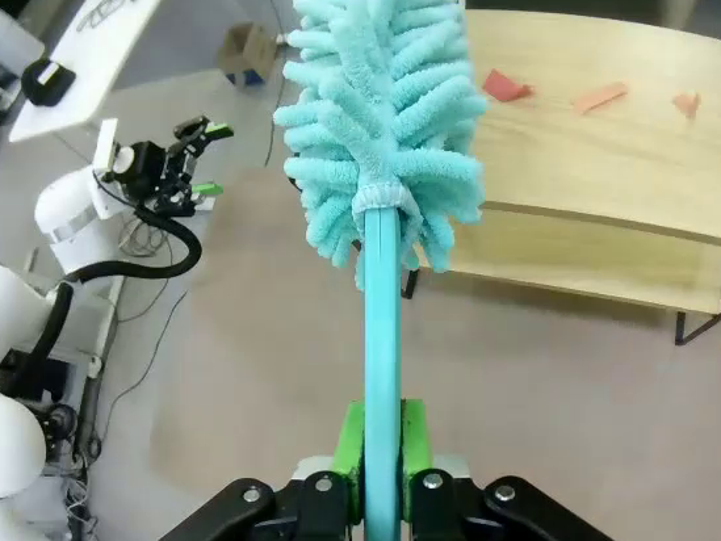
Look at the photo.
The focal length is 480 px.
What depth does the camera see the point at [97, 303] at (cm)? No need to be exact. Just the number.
202
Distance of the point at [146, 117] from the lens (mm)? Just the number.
2464
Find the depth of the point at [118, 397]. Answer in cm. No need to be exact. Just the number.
190
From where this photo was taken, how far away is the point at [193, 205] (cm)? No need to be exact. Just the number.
61
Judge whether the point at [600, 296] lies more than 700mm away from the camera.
nope
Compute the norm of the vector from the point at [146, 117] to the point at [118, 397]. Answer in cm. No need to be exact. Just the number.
157
